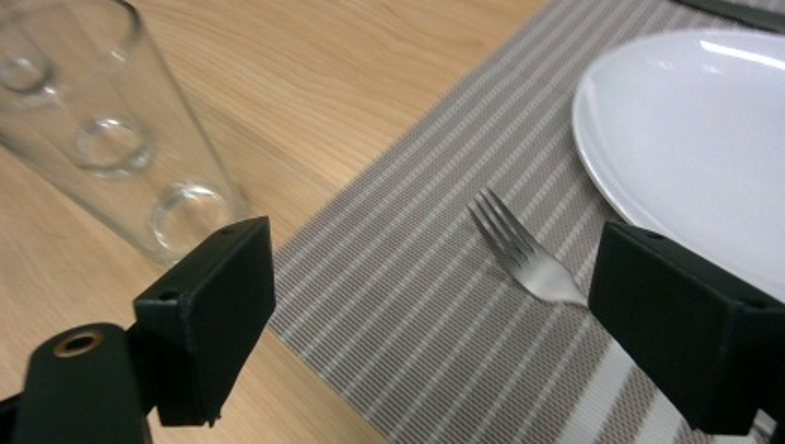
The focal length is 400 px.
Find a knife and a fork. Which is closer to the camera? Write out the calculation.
Knife: pixel (748, 19), depth: about 29.1 cm
Fork: pixel (532, 267), depth: about 19.3 cm
Depths: 19.3 < 29.1
Closer: fork
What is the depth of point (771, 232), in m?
0.197
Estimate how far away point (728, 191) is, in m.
0.211
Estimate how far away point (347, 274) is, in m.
0.200
